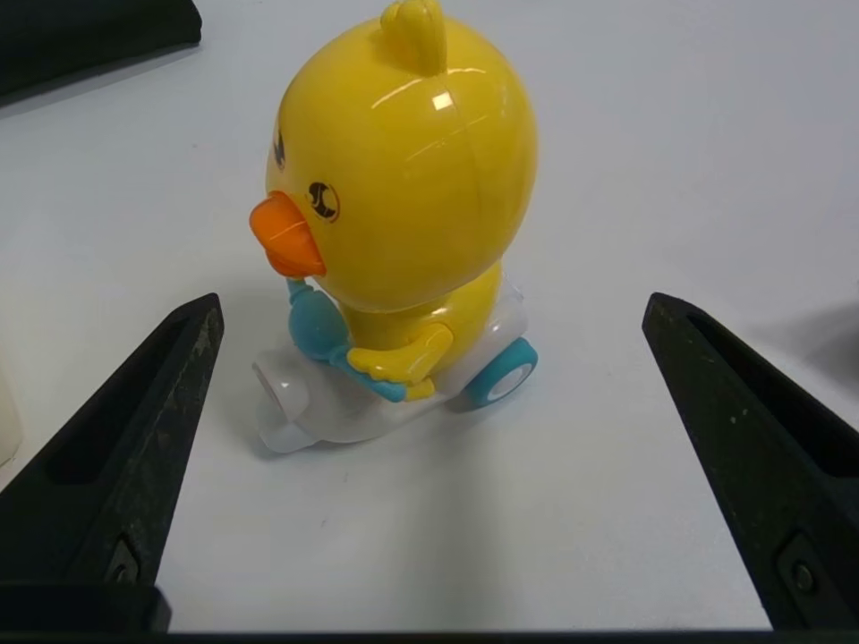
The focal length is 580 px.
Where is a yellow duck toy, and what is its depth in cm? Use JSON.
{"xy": [403, 155], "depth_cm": 9.7}
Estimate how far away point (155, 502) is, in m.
0.085
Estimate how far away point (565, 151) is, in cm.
25.6
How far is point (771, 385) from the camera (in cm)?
9.1
